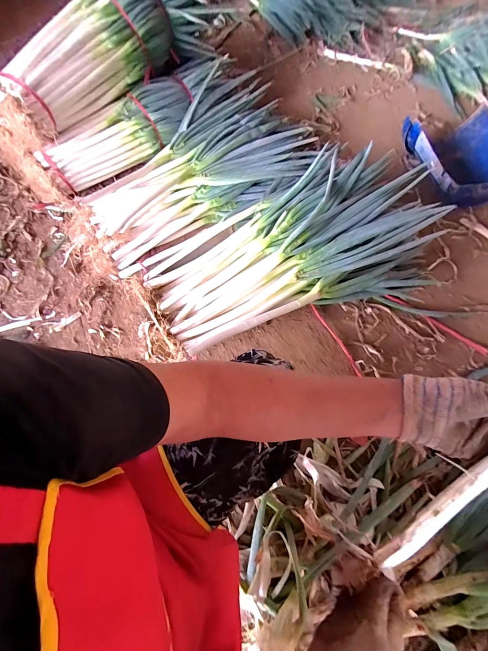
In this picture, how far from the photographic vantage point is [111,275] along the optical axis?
952 millimetres

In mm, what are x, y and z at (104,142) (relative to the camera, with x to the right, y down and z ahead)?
(-519, -673, 1071)

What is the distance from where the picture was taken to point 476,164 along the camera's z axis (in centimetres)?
119.5

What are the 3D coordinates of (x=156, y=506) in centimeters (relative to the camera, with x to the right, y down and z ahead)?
(-11.6, 23.9, 38.0)

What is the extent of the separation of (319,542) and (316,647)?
356 millimetres

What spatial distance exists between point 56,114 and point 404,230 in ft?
3.89

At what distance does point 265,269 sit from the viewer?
81.6cm

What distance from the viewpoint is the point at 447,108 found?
1.49m

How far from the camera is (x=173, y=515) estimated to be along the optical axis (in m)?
0.39

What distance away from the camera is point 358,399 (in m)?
0.32

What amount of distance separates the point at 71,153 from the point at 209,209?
53.3 cm

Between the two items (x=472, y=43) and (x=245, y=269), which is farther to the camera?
(x=472, y=43)

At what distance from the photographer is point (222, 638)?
395 millimetres

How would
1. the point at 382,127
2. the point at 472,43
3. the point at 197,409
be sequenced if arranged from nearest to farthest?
the point at 197,409 → the point at 382,127 → the point at 472,43

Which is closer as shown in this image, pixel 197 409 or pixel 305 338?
pixel 197 409

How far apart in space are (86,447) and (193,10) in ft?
5.11

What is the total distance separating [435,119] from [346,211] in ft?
3.63

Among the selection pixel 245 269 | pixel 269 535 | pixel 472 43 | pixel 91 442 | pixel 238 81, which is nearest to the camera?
pixel 91 442

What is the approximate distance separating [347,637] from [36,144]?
1407 millimetres

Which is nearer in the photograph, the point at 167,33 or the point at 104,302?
the point at 104,302

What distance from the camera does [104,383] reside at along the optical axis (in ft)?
0.72

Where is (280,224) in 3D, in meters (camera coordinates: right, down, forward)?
(0.100, -0.281, 0.829)

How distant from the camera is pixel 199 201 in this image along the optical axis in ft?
3.36
